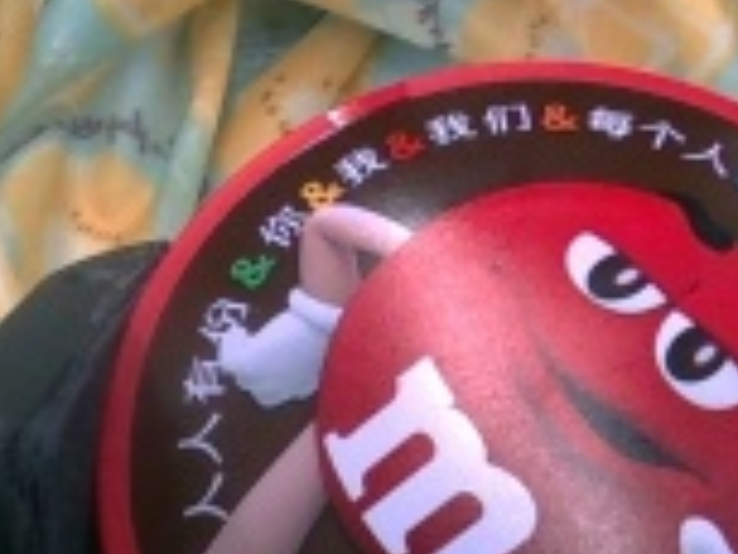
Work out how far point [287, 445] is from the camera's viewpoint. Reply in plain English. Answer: The distance between the lens and point [287, 445] is 77 mm.
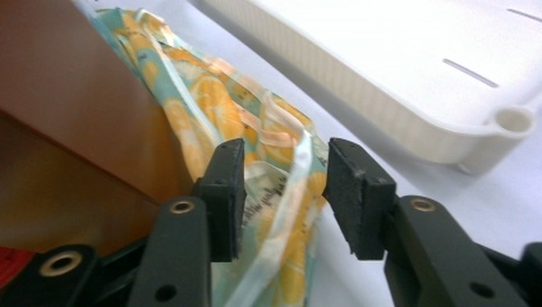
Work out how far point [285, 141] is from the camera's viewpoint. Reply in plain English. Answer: The distance between the lens and point [285, 141] is 117 mm.
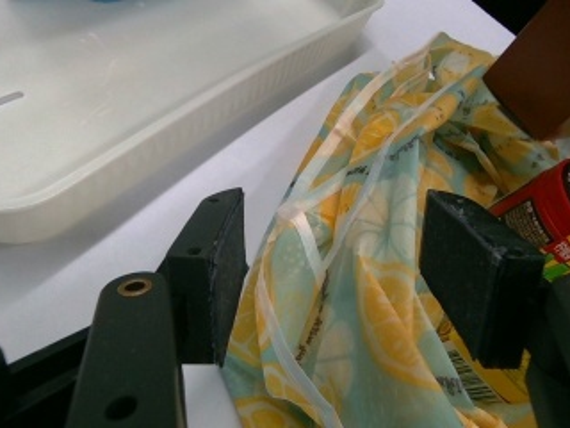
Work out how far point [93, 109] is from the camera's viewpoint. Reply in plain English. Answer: The distance between the lens and point [93, 109] is 199 mm.
